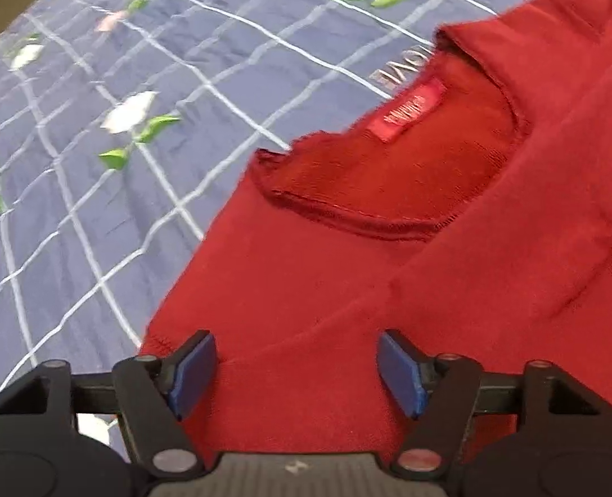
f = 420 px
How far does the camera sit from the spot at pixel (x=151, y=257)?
About 22.1 centimeters from the camera.
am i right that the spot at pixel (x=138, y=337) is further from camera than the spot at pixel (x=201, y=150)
No
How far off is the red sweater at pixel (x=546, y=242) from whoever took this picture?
I'd estimate 15.5 centimeters.
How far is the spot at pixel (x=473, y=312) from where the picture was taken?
Estimated at 15.1 centimeters.
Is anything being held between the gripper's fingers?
It isn't gripping anything, though its fingers are over the red garment and may be touching it.
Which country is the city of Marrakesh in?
Morocco
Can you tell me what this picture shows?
A red garment with a label in its neckline lies on a blue sheet patterned with white crossing lines and flowers, with a black gripper in the foreground.
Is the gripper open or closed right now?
The gripper is open.
